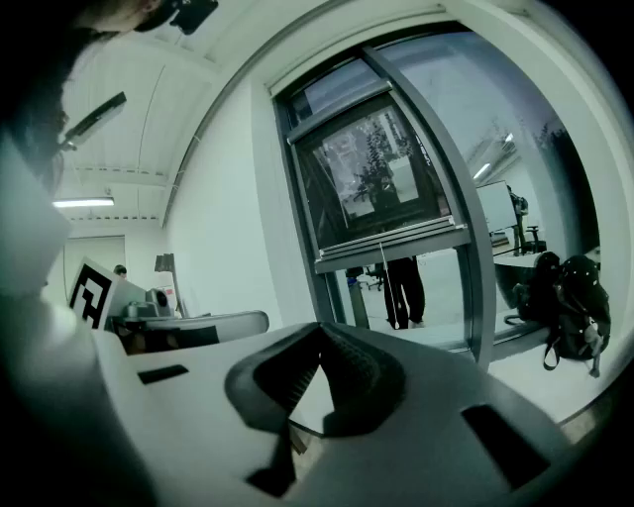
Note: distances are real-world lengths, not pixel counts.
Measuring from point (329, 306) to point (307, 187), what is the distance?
718 millimetres

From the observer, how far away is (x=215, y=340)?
0.09 m

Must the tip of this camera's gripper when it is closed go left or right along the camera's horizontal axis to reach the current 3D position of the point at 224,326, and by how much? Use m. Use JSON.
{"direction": "left", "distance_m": 0.067}

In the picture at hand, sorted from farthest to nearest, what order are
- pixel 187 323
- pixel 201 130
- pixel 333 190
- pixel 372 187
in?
pixel 201 130 → pixel 333 190 → pixel 372 187 → pixel 187 323

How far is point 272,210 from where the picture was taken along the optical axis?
0.70 metres

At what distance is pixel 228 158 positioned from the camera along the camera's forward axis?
0.78m

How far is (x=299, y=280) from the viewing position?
0.75m

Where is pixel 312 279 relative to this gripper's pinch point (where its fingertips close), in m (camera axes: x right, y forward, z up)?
(-0.023, 0.690, -0.113)

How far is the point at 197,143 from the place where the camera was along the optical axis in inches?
48.85

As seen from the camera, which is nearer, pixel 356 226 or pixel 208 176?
pixel 356 226

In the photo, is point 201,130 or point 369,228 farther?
point 201,130

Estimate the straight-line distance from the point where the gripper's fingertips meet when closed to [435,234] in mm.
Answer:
638

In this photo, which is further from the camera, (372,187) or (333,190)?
(333,190)

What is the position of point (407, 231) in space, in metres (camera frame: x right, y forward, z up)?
(0.375, 0.571, 0.075)

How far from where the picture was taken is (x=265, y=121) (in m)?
0.78

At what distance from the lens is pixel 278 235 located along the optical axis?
0.70 meters

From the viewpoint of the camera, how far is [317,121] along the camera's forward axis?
72.7cm

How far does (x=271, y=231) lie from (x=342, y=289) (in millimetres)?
630

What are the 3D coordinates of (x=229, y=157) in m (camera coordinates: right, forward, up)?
(-0.557, 0.774, 0.572)

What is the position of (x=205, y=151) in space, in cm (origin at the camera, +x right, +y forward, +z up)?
(-104.2, 104.2, 90.9)

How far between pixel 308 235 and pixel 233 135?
842 mm

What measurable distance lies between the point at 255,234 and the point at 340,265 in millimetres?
436

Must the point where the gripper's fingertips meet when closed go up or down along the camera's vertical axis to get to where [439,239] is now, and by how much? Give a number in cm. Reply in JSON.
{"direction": "up", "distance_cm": 9.3}

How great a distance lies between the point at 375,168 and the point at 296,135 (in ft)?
1.85

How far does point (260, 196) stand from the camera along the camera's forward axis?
25.26 inches

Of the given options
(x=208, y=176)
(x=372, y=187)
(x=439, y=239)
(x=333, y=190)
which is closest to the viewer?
(x=439, y=239)

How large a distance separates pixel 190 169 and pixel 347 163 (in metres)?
1.79
